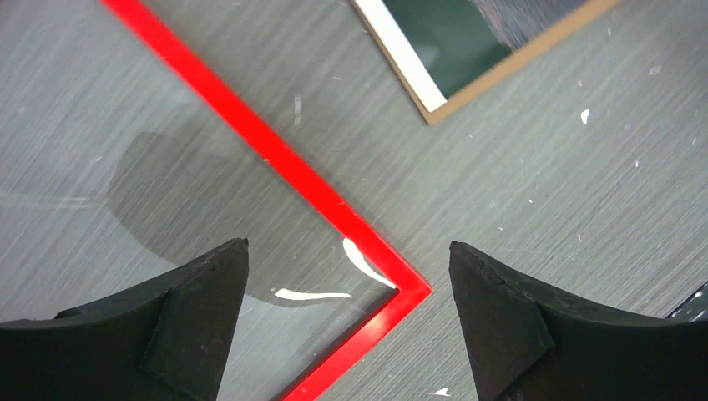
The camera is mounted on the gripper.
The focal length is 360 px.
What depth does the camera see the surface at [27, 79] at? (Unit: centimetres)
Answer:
Its depth is about 29.5 cm.
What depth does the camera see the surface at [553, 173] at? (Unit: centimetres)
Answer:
Its depth is about 30.8 cm.
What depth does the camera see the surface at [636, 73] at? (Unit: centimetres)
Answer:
Its depth is about 29.4 cm.
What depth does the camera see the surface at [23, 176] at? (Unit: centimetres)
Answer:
Its depth is about 30.9 cm.
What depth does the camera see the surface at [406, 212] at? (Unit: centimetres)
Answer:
Its depth is about 31.4 cm.
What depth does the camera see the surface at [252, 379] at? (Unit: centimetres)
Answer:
Its depth is about 34.1 cm.
